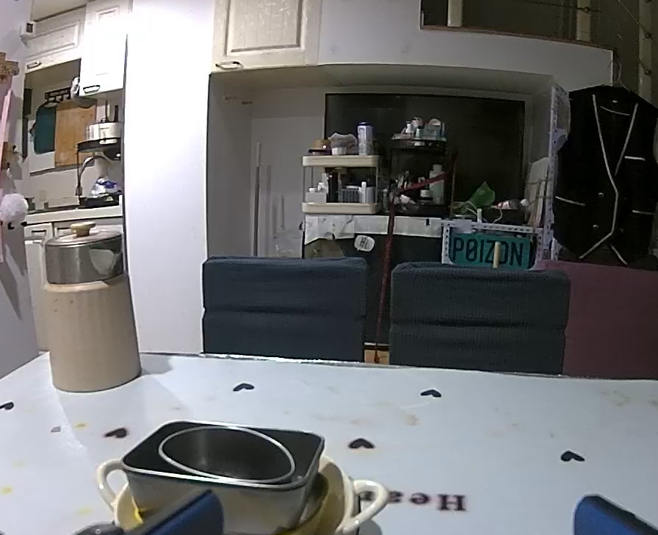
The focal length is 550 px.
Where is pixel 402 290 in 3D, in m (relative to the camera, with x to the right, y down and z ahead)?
(0.144, 0.045, 1.068)

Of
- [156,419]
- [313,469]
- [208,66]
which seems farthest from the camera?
[208,66]

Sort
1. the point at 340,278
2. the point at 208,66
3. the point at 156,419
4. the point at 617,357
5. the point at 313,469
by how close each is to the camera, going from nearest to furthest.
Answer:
the point at 313,469 → the point at 156,419 → the point at 340,278 → the point at 617,357 → the point at 208,66

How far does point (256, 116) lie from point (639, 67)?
1688 millimetres

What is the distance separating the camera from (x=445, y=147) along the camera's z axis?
2182 mm

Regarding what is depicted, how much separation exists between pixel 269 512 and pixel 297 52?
2.007m

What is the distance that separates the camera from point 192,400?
66.1 centimetres

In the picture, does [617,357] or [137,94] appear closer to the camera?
[617,357]

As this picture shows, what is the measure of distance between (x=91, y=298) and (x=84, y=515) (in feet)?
1.057

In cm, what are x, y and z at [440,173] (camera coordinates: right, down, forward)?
(44.6, -39.6, 219.4)

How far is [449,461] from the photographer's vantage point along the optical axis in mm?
501

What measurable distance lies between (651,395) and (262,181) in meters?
2.159

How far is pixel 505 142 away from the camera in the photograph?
2.257 meters

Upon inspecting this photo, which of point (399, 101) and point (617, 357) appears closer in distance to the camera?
point (617, 357)

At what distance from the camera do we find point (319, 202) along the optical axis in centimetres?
223.2

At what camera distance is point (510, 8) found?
1.902m

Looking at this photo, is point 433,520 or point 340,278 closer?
point 433,520

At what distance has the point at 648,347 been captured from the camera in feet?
5.626

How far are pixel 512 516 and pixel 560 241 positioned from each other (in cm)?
166.8

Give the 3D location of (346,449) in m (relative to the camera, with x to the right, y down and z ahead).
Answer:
(0.016, 0.185, 0.531)

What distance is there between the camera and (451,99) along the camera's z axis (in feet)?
7.458

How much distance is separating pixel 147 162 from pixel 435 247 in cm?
127.2

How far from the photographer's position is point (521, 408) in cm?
61.6
